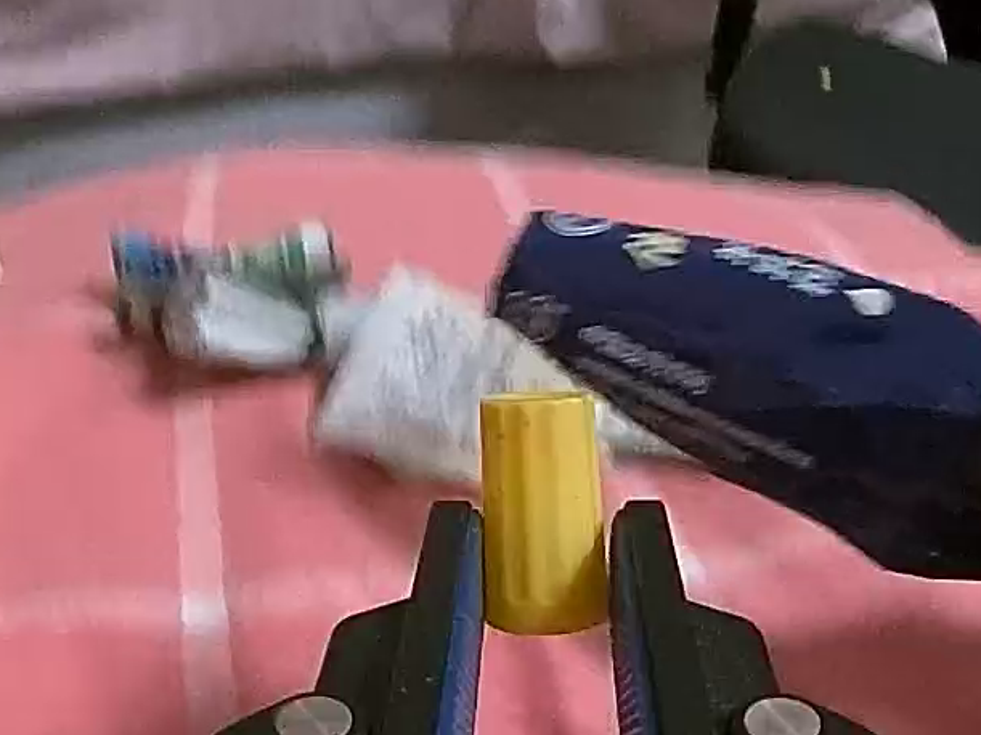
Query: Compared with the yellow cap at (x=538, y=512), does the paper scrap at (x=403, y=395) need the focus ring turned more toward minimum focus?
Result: no
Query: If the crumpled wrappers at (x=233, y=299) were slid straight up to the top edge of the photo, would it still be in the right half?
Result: no
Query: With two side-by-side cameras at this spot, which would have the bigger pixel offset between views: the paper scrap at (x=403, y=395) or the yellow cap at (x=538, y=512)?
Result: the yellow cap
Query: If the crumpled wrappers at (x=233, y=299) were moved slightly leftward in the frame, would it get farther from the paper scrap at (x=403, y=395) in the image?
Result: yes
